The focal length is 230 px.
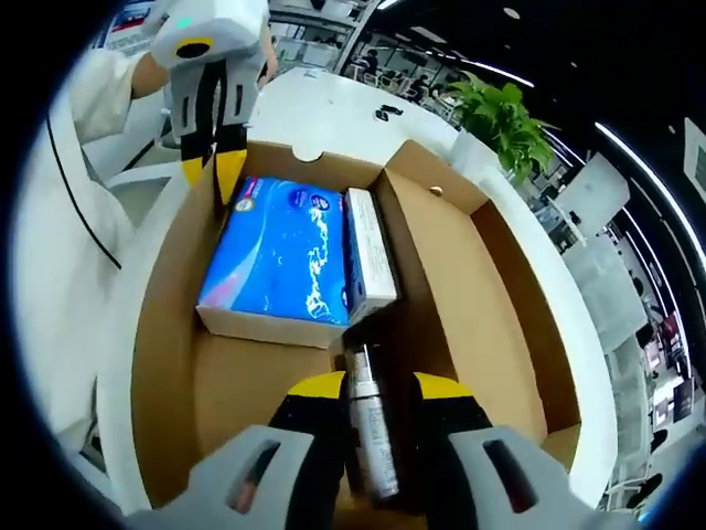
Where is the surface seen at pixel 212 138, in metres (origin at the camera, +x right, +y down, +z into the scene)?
(-0.121, -0.101, 0.127)

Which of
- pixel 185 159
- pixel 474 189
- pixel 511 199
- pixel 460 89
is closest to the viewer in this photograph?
pixel 185 159

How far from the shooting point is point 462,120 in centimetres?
52.3

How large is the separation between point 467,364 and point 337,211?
0.156 meters

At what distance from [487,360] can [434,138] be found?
36.82 inches

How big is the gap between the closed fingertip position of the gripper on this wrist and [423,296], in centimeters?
4.9

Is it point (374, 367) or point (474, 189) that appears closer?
point (374, 367)

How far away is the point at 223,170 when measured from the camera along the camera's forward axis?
142 mm

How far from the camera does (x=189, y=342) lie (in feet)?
0.390

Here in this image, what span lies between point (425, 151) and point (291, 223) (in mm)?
147

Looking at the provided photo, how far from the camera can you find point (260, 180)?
178 millimetres

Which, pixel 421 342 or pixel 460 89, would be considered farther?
pixel 460 89

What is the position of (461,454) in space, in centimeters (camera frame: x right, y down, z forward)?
(2.7, 5.4, 4.8)

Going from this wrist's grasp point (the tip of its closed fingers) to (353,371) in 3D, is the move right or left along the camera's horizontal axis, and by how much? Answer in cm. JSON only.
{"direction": "left", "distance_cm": 2.4}

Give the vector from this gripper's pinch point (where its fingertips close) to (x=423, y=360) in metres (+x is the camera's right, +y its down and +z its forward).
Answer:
(0.022, 0.001, 0.008)

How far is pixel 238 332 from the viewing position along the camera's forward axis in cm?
14.0

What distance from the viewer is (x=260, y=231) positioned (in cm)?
14.8

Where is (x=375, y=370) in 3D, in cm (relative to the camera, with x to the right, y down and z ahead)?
(0.4, 7.3, 15.8)

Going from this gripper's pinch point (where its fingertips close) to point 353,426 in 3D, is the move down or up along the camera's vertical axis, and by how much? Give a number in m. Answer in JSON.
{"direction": "down", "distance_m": 0.055}

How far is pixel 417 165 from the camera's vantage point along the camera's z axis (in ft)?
0.710

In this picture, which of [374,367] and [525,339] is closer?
[374,367]

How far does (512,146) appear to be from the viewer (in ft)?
1.530

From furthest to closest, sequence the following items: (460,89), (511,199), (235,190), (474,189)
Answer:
(511,199)
(460,89)
(474,189)
(235,190)

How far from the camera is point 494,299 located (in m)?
0.194

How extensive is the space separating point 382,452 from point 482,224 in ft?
0.893

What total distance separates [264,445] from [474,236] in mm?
270

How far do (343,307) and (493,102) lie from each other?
0.641 metres
